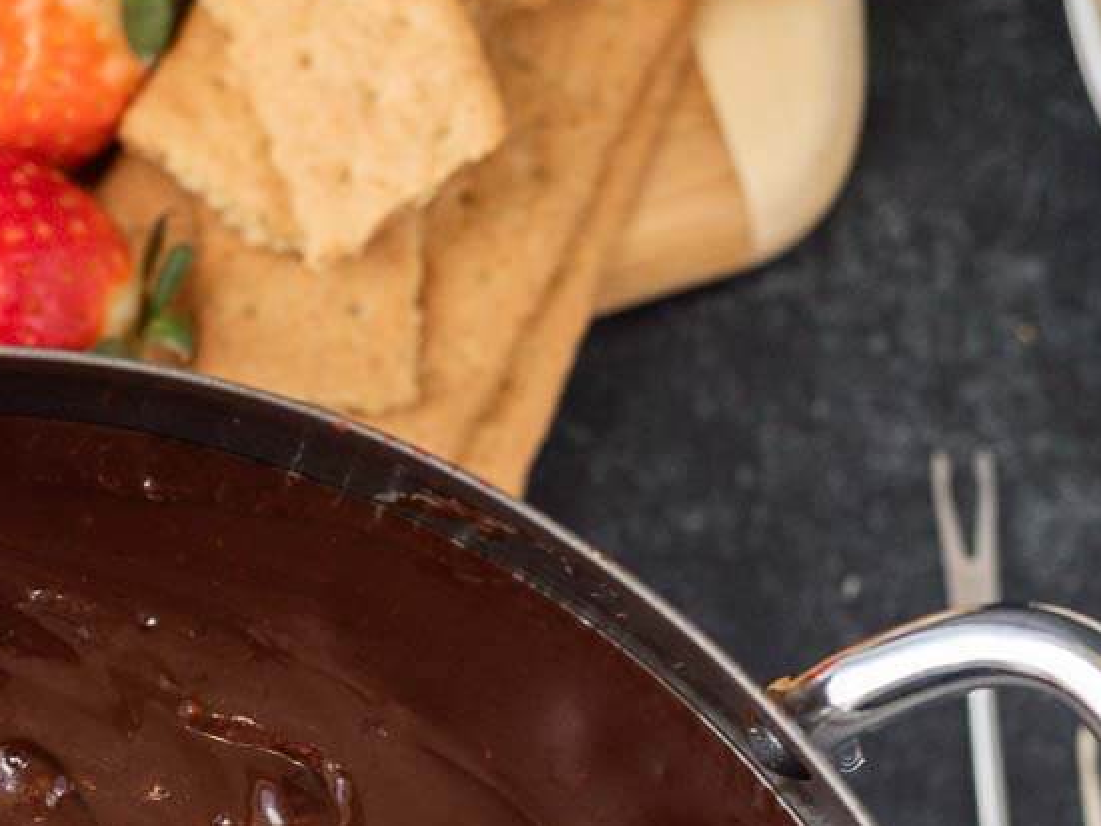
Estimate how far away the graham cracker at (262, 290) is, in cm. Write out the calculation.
Edge pixels: (99, 198), (425, 270)
True size ≈ 4.1 cm
Size in pixels = sqrt((425 - 99)^2 + (270 - 198)^2) = 334 px
Focal length ≈ 6120 px
Distance = focal length * true size / size in pixels = 6120 * 4.1 / 334 = 75.1 cm
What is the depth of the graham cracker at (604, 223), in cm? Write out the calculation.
Edge pixels: (686, 13), (477, 480)
True size ≈ 6.4 cm
Size in pixels = sqrt((686 - 477)^2 + (480 - 13)^2) = 512 px
Distance = focal length * true size / size in pixels = 6120 * 6.4 / 512 = 76.5 cm
